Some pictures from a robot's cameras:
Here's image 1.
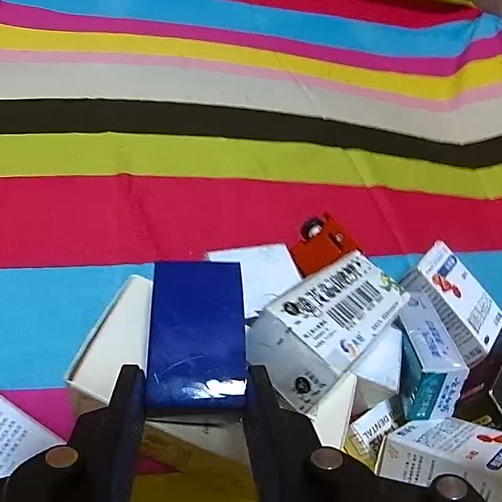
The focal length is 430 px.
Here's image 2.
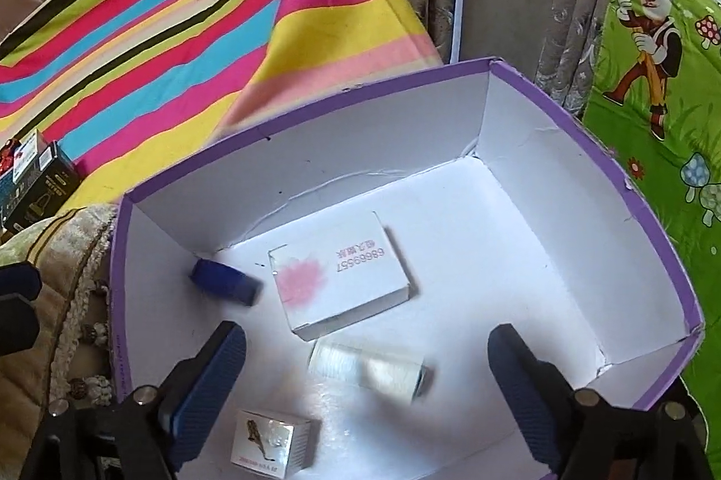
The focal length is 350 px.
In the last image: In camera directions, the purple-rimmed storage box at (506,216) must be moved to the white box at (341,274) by 14.0 cm left, 4.3 cm down and 4.8 cm back.
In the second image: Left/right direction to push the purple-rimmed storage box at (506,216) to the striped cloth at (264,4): left.
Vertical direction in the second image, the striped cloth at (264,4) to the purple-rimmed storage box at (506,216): down.
